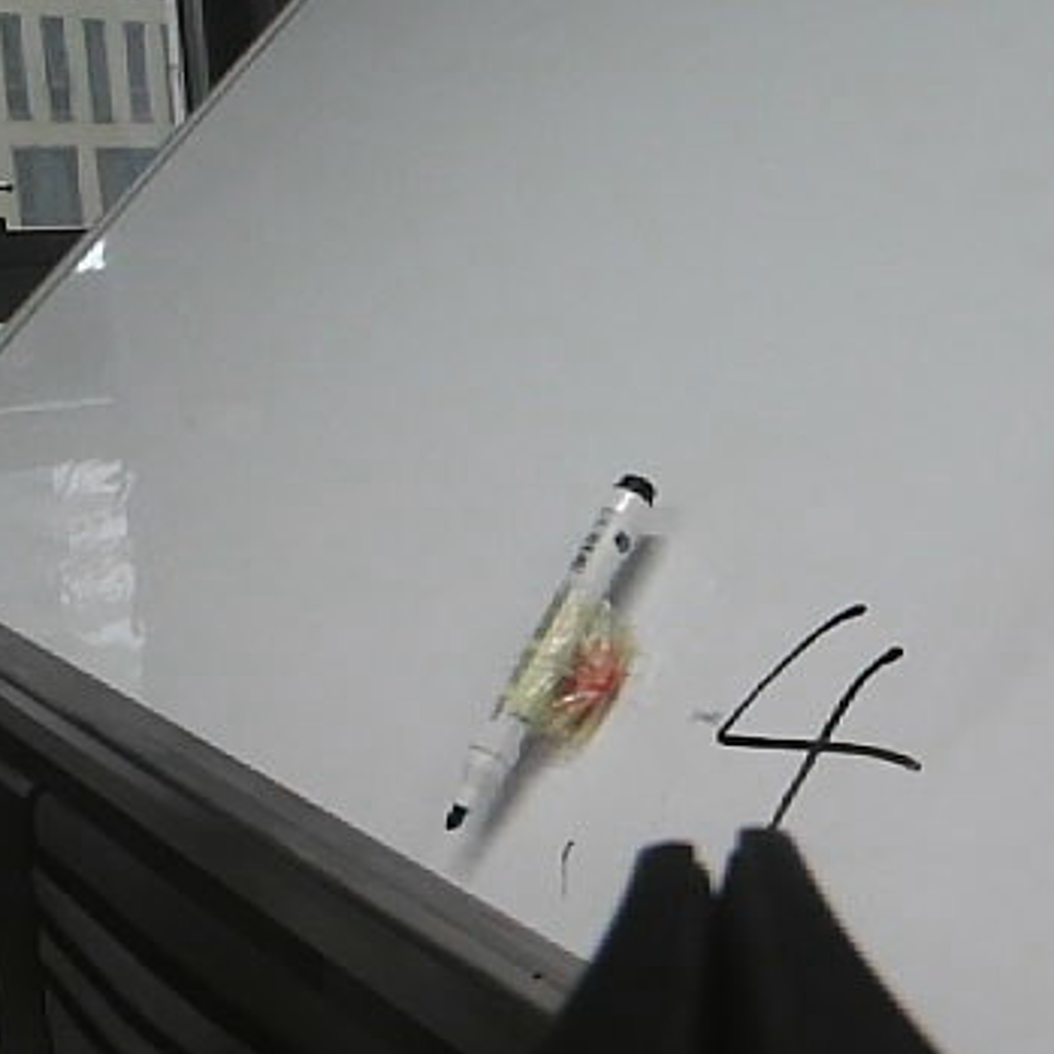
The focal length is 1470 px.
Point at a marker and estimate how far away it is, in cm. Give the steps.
Location: (611, 536)
Endpoints: (453, 828), (644, 478)
Size in pixels = √((644 − 453)² + (828 − 478)²) = 399 px
True size ≈ 12.9 cm
Distance = focal length × true size / size in pixels = 1470 × 12.9 / 399 = 47.5 cm
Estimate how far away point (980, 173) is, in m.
0.52
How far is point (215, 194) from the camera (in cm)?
87.0
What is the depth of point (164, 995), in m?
0.70
